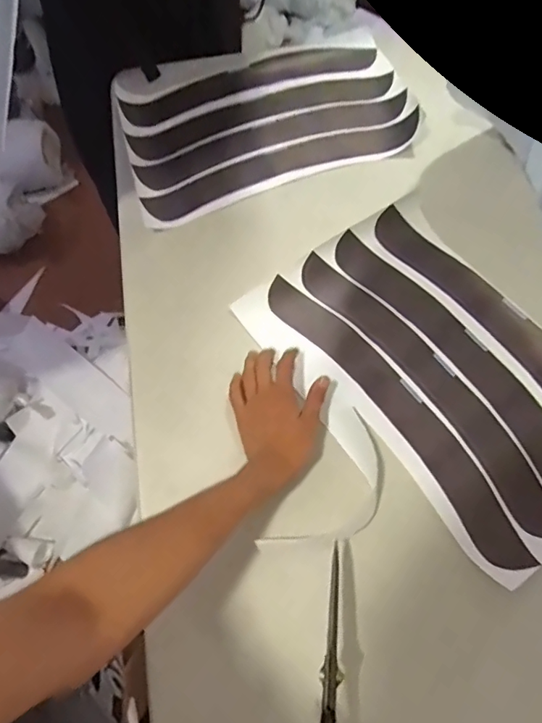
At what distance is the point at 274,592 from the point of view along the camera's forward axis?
0.524m

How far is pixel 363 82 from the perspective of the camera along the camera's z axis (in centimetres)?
78.0

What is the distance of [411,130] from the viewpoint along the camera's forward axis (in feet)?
2.375

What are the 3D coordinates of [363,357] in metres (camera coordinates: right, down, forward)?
(0.120, -0.005, 0.637)

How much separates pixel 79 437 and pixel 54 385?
16.9 centimetres

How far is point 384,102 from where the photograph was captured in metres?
0.762

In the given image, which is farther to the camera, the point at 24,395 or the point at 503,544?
the point at 24,395

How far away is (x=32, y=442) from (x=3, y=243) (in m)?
0.630

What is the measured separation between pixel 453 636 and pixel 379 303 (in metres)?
0.430

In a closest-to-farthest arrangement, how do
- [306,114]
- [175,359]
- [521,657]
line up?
1. [521,657]
2. [306,114]
3. [175,359]

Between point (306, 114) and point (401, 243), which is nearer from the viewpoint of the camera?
point (401, 243)

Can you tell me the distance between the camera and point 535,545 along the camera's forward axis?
522 mm

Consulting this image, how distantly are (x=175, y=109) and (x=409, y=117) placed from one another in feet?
1.188

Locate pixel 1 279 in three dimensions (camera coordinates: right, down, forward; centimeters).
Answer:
(-82.7, -25.0, 150.4)

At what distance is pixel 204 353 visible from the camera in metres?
0.886

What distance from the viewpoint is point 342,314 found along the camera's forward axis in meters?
0.653

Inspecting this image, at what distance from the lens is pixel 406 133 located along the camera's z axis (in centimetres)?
73.2

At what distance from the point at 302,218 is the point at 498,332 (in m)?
0.336

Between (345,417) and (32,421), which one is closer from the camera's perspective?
(345,417)

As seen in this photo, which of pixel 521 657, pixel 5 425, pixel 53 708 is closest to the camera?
pixel 53 708

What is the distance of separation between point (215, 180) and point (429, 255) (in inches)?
12.87

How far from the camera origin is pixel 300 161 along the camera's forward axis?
0.738 m

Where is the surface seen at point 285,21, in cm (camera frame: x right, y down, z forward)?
(5.4, -129.2, 186.4)
